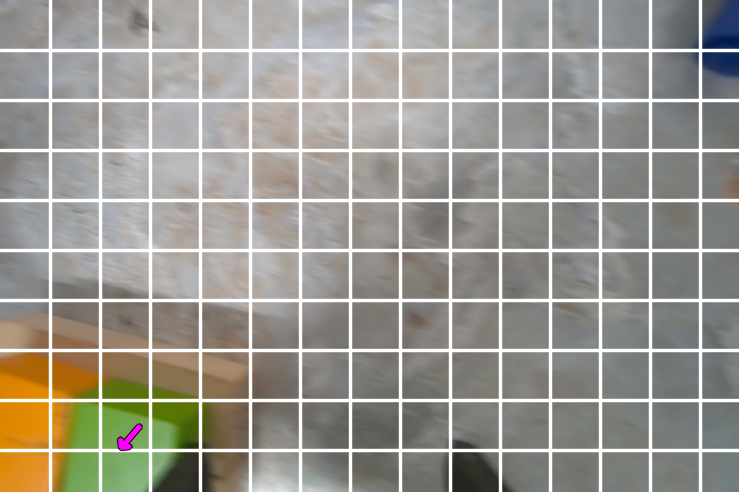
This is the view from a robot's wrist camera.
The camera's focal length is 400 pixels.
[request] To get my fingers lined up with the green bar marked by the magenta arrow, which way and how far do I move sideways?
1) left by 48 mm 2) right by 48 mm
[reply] 1
